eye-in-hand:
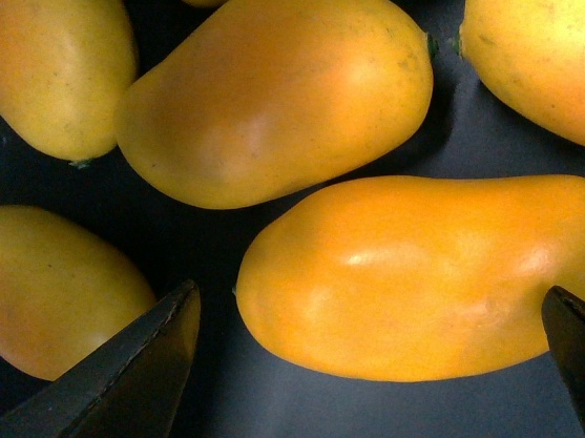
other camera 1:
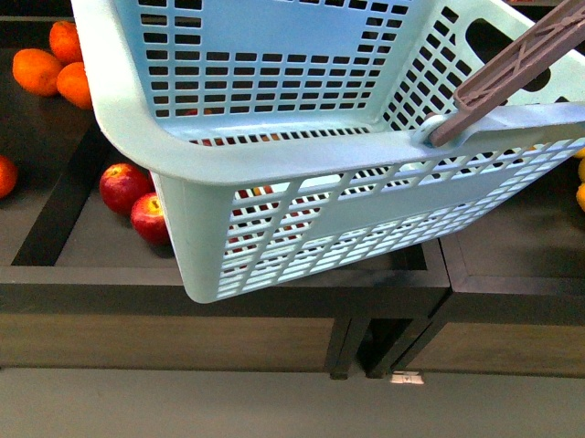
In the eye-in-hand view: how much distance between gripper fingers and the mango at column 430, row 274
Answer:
About 1.7 centimeters straight-line.
